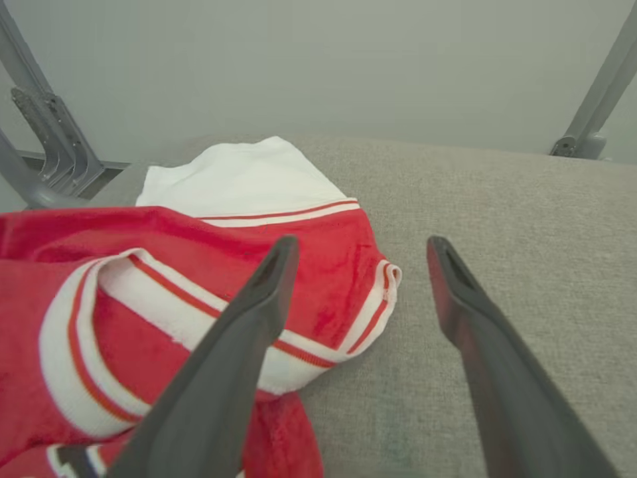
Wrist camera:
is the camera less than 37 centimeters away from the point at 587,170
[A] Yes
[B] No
[A] Yes
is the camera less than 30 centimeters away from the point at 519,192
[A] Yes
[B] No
[A] Yes
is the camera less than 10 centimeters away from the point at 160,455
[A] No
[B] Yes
[B] Yes
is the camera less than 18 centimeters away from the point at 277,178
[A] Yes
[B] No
[B] No
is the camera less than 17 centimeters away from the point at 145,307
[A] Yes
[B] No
[A] Yes
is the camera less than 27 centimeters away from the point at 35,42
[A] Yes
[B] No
[B] No
